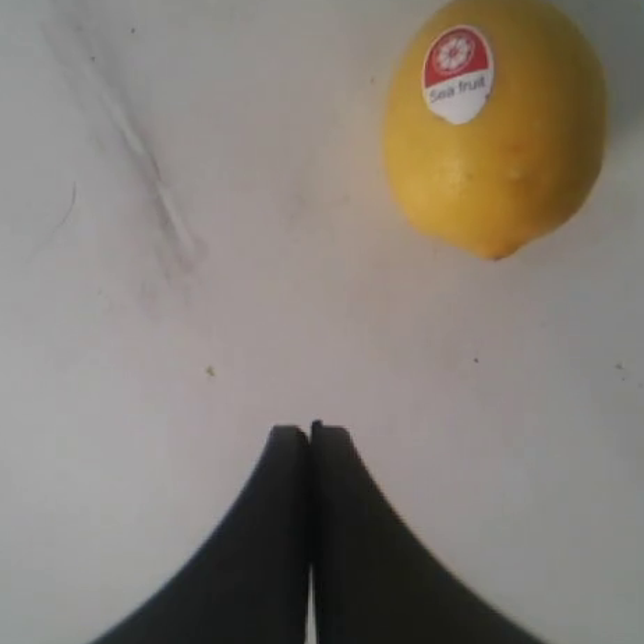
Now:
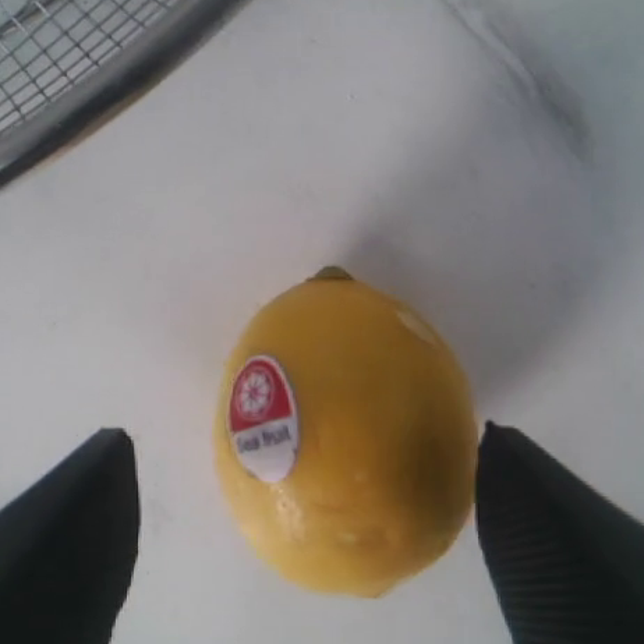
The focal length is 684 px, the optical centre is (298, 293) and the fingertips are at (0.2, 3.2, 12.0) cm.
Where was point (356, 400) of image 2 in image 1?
[542, 64]
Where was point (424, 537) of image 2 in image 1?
[562, 195]
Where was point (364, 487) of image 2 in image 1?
[537, 133]
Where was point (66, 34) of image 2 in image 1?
out of view
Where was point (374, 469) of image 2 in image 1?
[547, 120]
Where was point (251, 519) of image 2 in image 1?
[419, 170]
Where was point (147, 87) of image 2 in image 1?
out of view
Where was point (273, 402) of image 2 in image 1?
[473, 58]
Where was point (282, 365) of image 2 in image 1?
[482, 31]
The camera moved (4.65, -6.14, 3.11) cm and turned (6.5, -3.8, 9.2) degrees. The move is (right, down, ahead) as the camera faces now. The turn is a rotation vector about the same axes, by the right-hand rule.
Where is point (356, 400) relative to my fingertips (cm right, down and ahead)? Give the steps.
In image 1: (542, 64)
Lens distortion: small
Without the rotation = (542, 64) rotated by (-6.5, 3.8, -9.2) degrees = (551, 104)
Shift in y = 104 - 400 = -296 px
Pixels from centre = 104 - 293 = -189 px
Depth = (focal length · move down - pixels from centre · move ahead) / shift = (684 · (-6.14) - (-189) · 3.11) / (-296) = (-4199.76 - (-587.79)) / (-296) = -3611.97 / (-296) = 12.2 cm
Right of the camera = (x - centre x) · depth / focal length = (356 - 298) · 12.2 / 684 = 1.0 cm
Down from the camera = (y - centre y) · depth / focal length = (400 - 293) · 12.2 / 684 = 1.9 cm
Offset = (right, down, depth) - fingertips = (1.0, 1.9, 12.2) - (0.2, 3.2, 12.0) = (0.8, -1.3, 0.2) cm
Would closing now pinch that exact spot? maybe
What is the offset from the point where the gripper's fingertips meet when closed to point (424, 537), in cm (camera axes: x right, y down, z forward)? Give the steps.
In image 1: (562, 195)
Lens distortion: small
Without the rotation = (562, 195) rotated by (-6.5, 3.8, -9.2) degrees = (598, 226)
Shift in y = 226 - 537 = -311 px
Pixels from centre = 226 - 293 = -67 px
Depth = (focal length · move down - pixels from centre · move ahead) / shift = (684 · (-6.14) - (-67) · 3.11) / (-311) = (-4199.76 - (-208.37)) / (-311) = -3991.39 / (-311) = 12.8 cm
Right of the camera = (x - centre x) · depth / focal length = (424 - 298) · 12.8 / 684 = 2.4 cm
Down from the camera = (y - centre y) · depth / focal length = (537 - 293) · 12.8 / 684 = 4.6 cm
Offset = (right, down, depth) - fingertips = (2.4, 4.6, 12.8) - (0.2, 3.2, 12.0) = (2.2, 1.4, 0.8) cm
Would closing now pinch that exact spot? maybe
